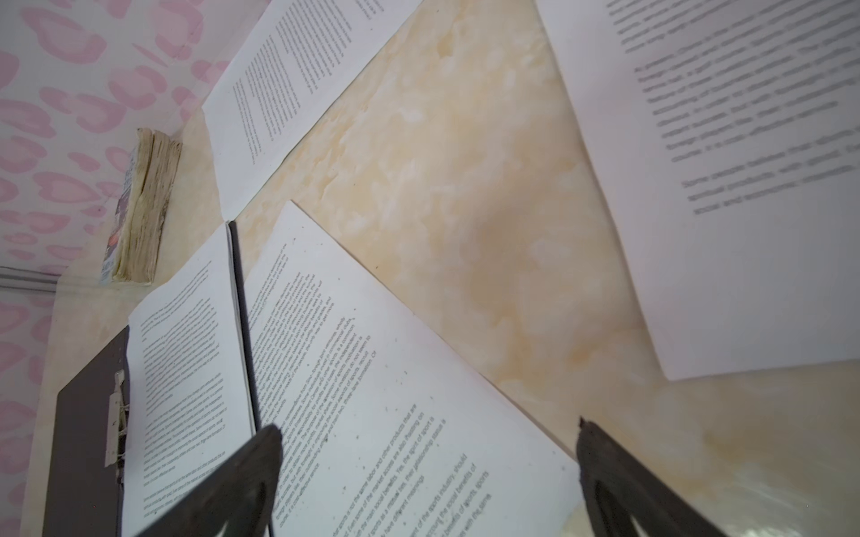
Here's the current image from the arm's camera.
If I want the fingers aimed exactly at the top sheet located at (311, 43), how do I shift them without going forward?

Left: 117 mm; up: 144 mm

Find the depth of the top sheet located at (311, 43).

316 mm

